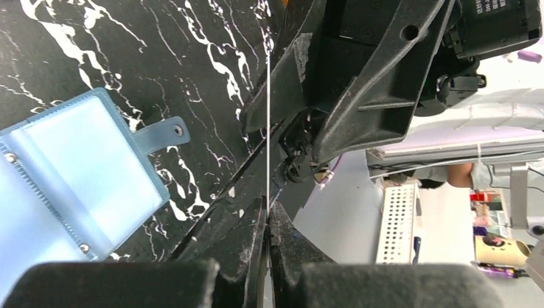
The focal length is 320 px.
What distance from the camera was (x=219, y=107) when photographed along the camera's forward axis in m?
0.351

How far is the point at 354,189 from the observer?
0.699 metres

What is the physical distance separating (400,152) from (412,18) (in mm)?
681

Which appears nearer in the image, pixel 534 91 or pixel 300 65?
pixel 300 65

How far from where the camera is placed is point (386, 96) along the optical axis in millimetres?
186

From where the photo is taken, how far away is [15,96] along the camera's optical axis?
0.192 meters

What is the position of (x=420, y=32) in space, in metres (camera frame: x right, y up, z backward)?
(0.073, 0.060, -0.158)

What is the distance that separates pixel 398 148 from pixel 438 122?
370 millimetres

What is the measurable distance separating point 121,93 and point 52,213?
0.106 meters

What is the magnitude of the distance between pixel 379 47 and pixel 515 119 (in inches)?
13.83

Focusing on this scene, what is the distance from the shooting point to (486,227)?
2.854m

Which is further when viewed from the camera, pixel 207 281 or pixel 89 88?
pixel 89 88

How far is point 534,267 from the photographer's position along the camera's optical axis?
746mm

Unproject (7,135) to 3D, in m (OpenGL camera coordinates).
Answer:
(-0.150, 0.010, -0.179)

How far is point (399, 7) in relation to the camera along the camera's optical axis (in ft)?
0.533

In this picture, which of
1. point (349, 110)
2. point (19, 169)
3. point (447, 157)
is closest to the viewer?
point (349, 110)

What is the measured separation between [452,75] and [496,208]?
3421mm

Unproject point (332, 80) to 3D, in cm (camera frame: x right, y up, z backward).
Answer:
(4.1, 5.0, -21.9)

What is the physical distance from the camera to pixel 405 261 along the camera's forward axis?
0.751 meters

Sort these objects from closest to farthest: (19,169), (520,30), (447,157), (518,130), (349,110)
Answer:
(349,110)
(19,169)
(520,30)
(518,130)
(447,157)

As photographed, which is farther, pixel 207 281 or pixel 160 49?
pixel 160 49

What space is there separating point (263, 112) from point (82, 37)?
0.508ft

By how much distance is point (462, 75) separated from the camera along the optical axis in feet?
0.925
